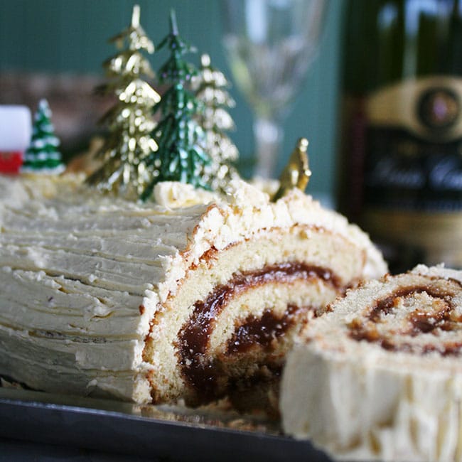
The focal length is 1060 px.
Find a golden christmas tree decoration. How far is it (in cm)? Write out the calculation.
Location: (128, 114)
Edges: (121, 194), (136, 5)
Size in the image = √((136 − 121)² + (194 − 5)²) = 190 px
Real size ≈ 6.2 cm
Distance = focal length × real size ÷ size in the image = 1060 × 6.2 ÷ 190 = 34.6 cm
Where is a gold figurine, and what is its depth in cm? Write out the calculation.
Location: (295, 170)
Edges: (274, 201), (307, 140)
Size in the image = √((307 − 274)² + (201 − 140)²) = 69 px
Real size ≈ 2.2 cm
Distance = focal length × real size ÷ size in the image = 1060 × 2.2 ÷ 69 = 33.8 cm
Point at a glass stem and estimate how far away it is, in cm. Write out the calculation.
Location: (266, 145)
Edges: (265, 178), (268, 119)
Size in the image = √((268 − 265)² + (178 − 119)²) = 59 px
Real size ≈ 3.5 cm
Distance = focal length × real size ÷ size in the image = 1060 × 3.5 ÷ 59 = 62.9 cm
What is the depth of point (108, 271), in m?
0.300
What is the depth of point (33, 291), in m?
0.306
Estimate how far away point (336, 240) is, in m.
0.343
